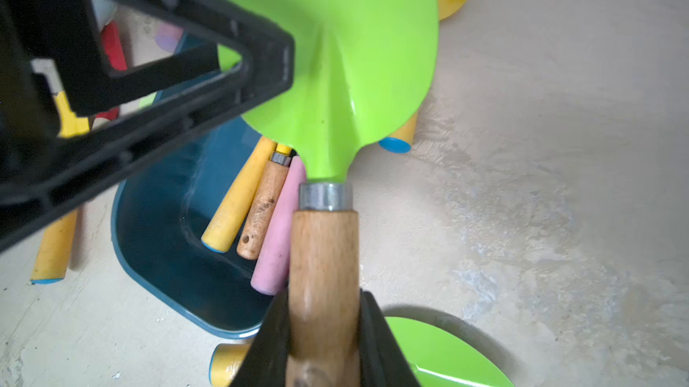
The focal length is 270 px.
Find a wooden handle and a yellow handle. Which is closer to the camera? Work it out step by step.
Wooden handle: at (324, 288), depth: about 8.0 cm
Yellow handle: at (221, 232), depth: about 22.7 cm
Comparison: 8.0 < 22.7
Closer to the camera: wooden handle
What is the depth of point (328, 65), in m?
0.093
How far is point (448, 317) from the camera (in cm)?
20.4
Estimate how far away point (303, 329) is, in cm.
7.8
